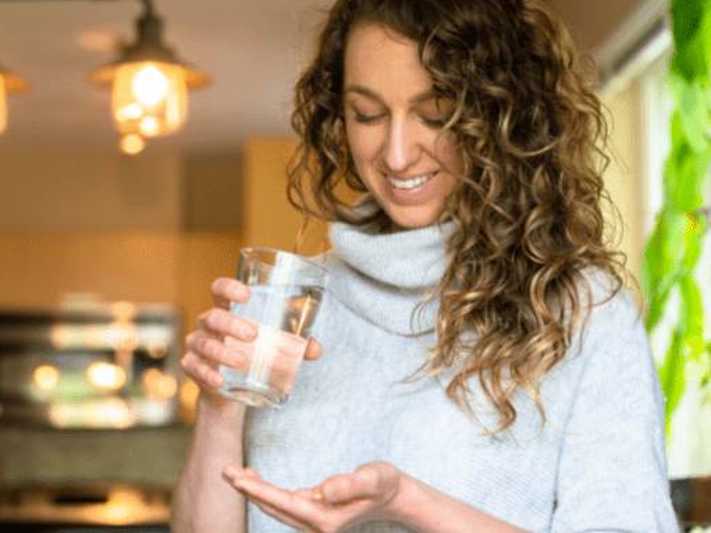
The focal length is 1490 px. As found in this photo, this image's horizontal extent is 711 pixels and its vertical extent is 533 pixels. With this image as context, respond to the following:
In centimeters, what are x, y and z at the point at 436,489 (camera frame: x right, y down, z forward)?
(7, 18, 123)

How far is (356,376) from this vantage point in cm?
137

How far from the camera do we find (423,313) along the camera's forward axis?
136 centimetres

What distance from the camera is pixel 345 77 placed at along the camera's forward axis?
4.42 feet

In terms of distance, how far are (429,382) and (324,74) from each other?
0.35 metres

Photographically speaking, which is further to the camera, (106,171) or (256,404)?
(106,171)

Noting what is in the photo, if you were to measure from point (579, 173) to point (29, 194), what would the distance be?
6017 mm

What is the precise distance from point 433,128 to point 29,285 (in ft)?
19.6

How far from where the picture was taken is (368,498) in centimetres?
105

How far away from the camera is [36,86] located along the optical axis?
19.4ft

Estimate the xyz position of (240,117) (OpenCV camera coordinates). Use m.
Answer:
(-0.50, -0.64, 6.46)

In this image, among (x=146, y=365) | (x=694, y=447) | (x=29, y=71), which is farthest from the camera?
(x=146, y=365)

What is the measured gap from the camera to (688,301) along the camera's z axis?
2591 millimetres

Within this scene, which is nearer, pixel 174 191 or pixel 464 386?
pixel 464 386

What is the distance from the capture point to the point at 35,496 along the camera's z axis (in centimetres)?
694

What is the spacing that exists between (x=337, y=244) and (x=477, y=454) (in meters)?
0.26

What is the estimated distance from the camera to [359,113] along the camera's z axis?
1.32 m

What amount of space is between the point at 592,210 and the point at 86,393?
229 inches

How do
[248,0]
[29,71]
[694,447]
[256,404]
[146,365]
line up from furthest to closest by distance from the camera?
[146,365] > [29,71] > [248,0] > [694,447] > [256,404]

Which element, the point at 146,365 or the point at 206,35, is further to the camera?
the point at 146,365

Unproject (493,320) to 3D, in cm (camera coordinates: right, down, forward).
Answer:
(12, 5, 130)

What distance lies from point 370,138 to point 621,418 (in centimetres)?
32

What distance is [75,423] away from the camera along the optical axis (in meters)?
6.90
